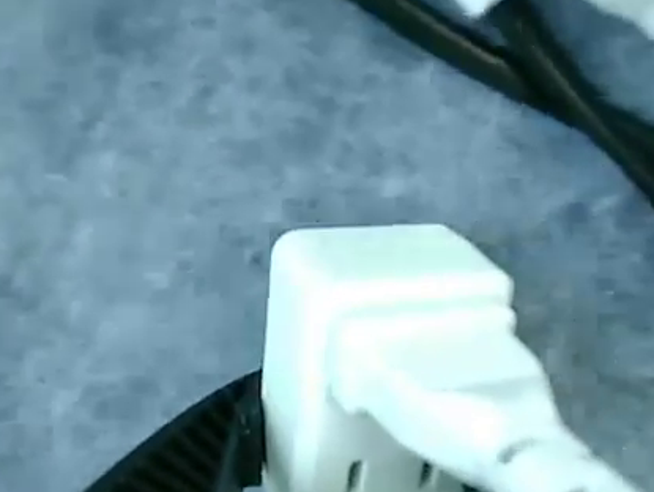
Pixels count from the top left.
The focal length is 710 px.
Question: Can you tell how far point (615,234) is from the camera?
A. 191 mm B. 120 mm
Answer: B

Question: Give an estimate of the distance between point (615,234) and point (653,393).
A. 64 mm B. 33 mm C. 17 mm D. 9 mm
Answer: B

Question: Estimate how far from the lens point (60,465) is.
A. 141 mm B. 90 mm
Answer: A

